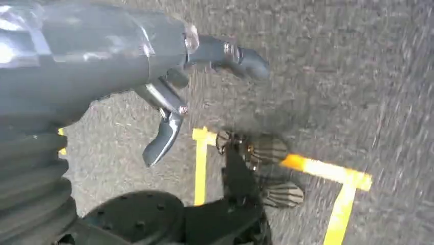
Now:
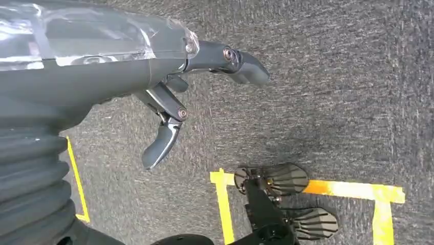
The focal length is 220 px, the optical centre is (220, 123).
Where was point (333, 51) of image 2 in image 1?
[349, 27]
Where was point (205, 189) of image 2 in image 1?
[186, 144]
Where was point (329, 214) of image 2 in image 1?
[298, 188]
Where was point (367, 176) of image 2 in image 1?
[344, 160]
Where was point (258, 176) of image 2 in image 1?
[240, 141]
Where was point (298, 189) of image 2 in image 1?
[275, 160]
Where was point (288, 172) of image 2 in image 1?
[270, 143]
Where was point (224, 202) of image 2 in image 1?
[201, 159]
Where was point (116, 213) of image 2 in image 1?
[93, 150]
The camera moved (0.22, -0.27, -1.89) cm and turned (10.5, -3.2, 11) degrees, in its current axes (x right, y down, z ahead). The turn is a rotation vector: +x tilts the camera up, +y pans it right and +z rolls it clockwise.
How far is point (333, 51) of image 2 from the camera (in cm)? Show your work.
Match in image 1: (349, 27)
Lens distortion: small
With the camera's turn undone = (349, 27) rotated by (-10.5, 3.2, -11) degrees = (340, 47)
Parallax in x = 340 − 333 = 7 px, too small to triangulate
Depth by eye ≈ 47.3 cm
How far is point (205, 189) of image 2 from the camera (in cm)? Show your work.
Match in image 1: (186, 144)
Lens distortion: small
With the camera's turn undone = (186, 144) rotated by (-10.5, 3.2, -11) degrees = (206, 191)
Parallax in y = 191 − 189 = 2 px, too small to triangulate
Depth by eye ≈ 67.1 cm
